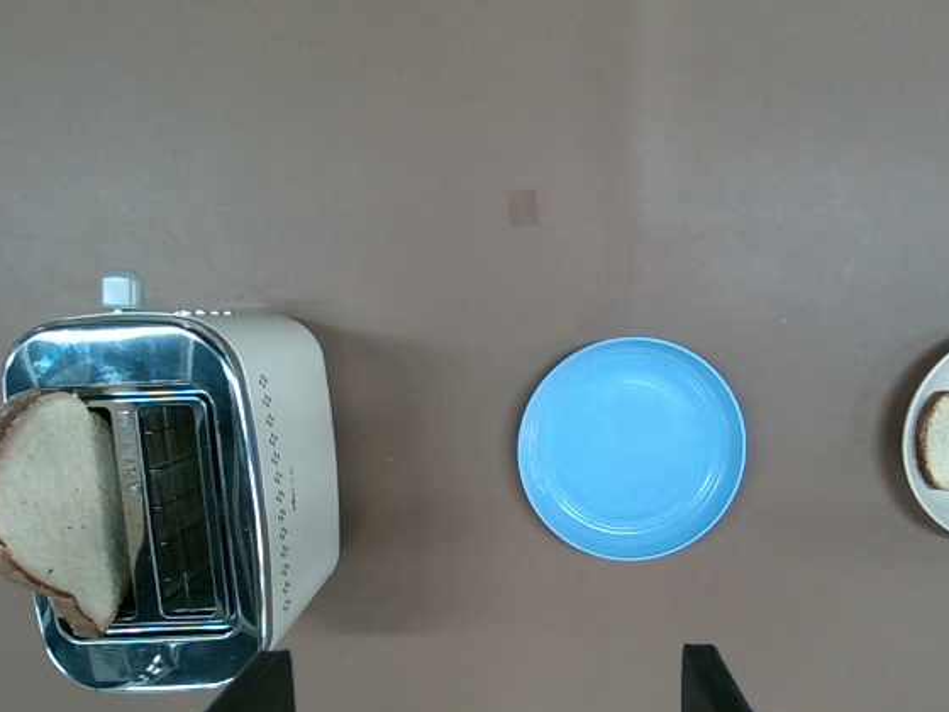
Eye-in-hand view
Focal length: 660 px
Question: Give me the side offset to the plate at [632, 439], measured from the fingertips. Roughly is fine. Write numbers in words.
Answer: Right by ninety-eight millimetres

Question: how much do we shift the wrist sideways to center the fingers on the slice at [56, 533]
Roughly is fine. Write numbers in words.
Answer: Left by two hundred sixty-seven millimetres

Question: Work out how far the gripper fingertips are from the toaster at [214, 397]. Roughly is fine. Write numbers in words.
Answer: Three hundred ten millimetres

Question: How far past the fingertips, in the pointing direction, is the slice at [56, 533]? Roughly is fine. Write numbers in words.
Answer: Two hundred eleven millimetres

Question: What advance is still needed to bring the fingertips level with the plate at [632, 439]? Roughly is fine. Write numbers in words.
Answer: Four hundred twenty-three millimetres

